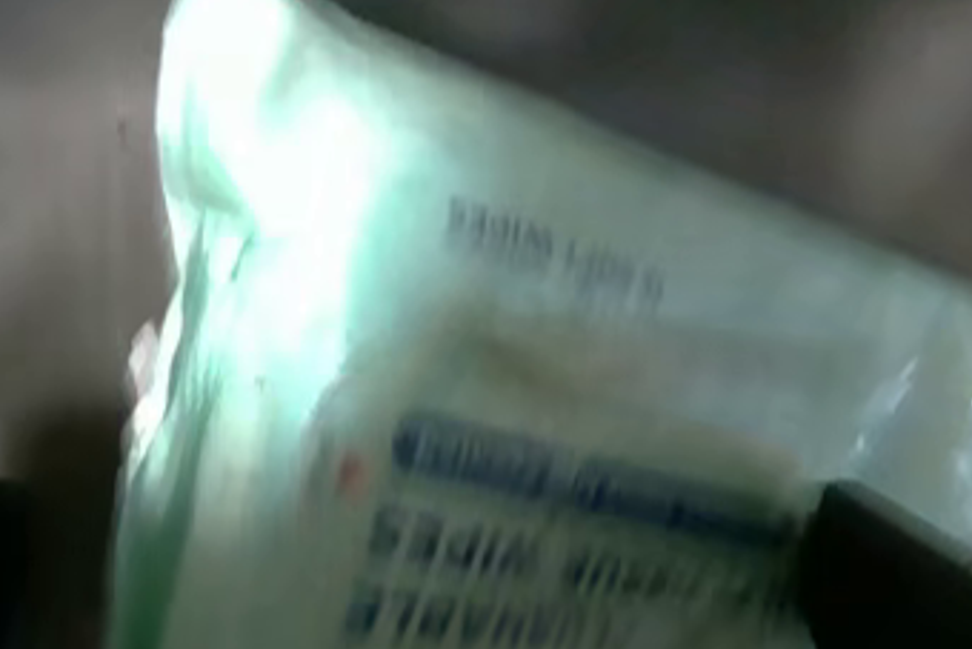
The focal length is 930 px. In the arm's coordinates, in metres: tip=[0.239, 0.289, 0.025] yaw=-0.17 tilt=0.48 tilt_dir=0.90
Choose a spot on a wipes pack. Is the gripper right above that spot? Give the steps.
Wipes pack: pixel (536, 361)
Spot straight below the gripper: (389, 533)
Gap right in the picture: about 0.010 m
Gap up in the picture: about 0.021 m
Picture right, in the arm's axes = (cos(yaw), sin(yaw)) = (cos(-0.17), sin(-0.17)) = (0.986, -0.169)
Picture up, in the arm's axes = (-sin(yaw), cos(yaw)) = (0.169, 0.986)
Move = gap right * picture right + gap up * picture up = 0.010 * (0.986, -0.169) + 0.021 * (0.169, 0.986) = (0.013, 0.019) m
Target = tip + move = (0.239, 0.289) + (0.013, 0.019) = (0.252, 0.308) m
Length of the move = sqrt(0.013^2 + 0.019^2) = 0.023 m
Lined up (within 0.02 m)? 0.023 >= 0.02, so no
